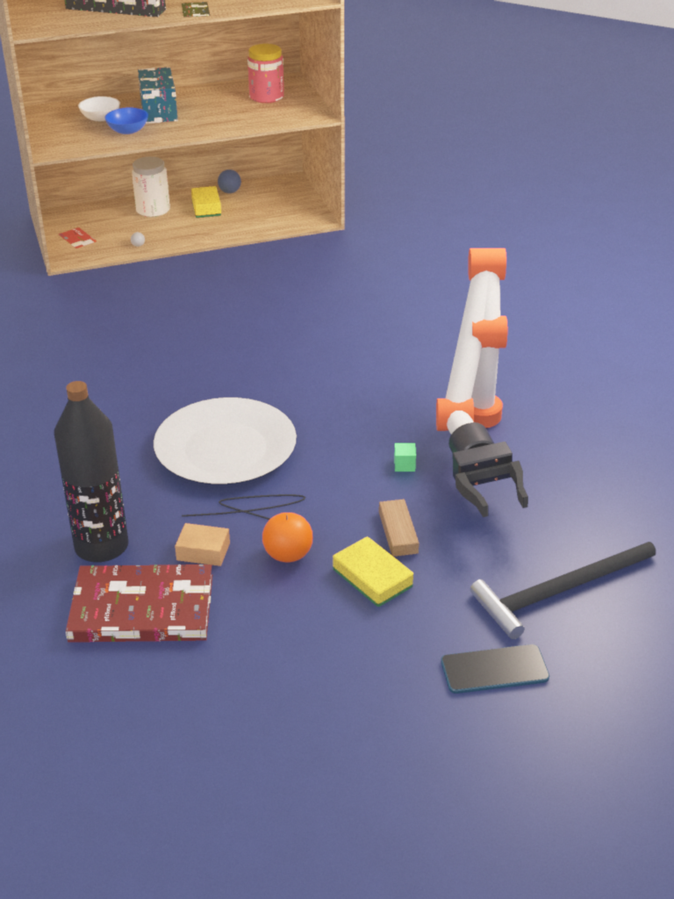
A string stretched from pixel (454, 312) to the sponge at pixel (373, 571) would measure 0.84 m.
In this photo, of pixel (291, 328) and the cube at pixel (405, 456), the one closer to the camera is the cube at pixel (405, 456).
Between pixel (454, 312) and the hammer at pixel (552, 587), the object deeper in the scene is pixel (454, 312).
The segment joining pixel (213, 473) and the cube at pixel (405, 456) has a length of 0.33 m.
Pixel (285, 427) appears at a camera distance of 2.27 m.
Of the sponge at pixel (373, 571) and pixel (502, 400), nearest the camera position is the sponge at pixel (373, 571).
